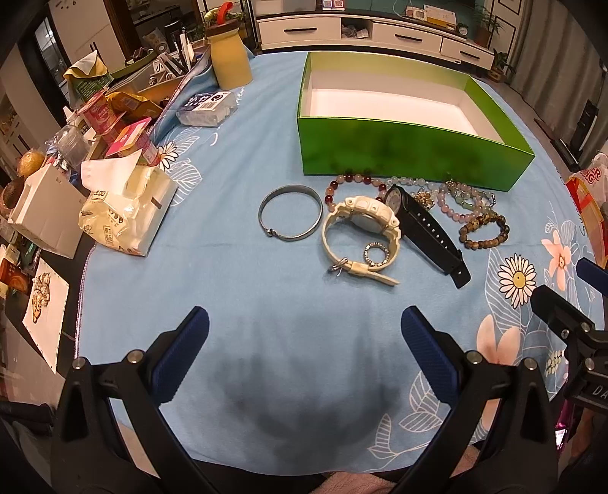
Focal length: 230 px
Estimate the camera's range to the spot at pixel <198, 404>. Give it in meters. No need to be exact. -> In camera coordinates, the spot at pixel <198, 404> has a depth of 0.15 meters.
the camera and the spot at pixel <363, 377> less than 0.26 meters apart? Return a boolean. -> true
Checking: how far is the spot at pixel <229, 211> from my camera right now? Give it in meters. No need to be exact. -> Along the camera's viewing axis, the spot at pixel <229, 211> is 0.23 meters out.
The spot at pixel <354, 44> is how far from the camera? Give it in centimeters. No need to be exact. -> The spot at pixel <354, 44> is at a depth of 128 centimeters.
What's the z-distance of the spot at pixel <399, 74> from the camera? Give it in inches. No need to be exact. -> Along the camera's viewing axis, the spot at pixel <399, 74> is 11 inches out.
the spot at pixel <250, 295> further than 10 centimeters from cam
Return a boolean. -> true
